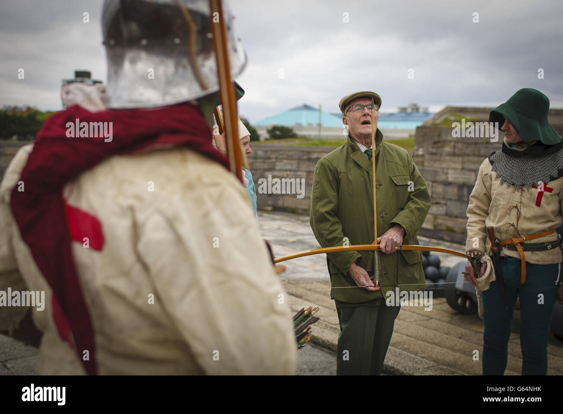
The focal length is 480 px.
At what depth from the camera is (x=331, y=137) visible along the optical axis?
24516 mm

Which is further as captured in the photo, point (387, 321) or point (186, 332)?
point (387, 321)

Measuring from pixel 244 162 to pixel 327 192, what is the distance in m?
1.55

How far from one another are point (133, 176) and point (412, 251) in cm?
239

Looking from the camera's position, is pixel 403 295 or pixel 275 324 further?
pixel 403 295

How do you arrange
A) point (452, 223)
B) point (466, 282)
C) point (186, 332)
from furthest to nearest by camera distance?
point (452, 223) → point (466, 282) → point (186, 332)

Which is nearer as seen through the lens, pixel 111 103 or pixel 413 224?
pixel 111 103

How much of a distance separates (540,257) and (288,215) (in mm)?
10083

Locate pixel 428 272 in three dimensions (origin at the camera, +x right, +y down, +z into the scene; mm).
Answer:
(1839, 818, 5977)

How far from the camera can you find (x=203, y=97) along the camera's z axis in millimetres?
1091

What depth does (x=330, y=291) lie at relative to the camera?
10.3ft

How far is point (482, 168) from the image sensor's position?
3.09m

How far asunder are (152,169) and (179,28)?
13.6 inches

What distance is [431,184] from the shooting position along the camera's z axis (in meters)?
9.54

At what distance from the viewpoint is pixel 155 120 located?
993 millimetres

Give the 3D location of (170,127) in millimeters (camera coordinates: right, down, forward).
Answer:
(-229, -164, 984)

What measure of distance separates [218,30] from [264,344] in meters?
0.70

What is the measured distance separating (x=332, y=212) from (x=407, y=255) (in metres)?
0.54

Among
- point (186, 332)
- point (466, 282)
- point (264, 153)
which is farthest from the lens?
point (264, 153)

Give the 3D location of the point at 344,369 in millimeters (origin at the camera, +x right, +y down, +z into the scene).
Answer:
(381, 981, 2881)

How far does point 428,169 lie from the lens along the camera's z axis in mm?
9594

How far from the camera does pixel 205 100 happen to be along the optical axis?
111cm

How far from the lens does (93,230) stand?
93 cm
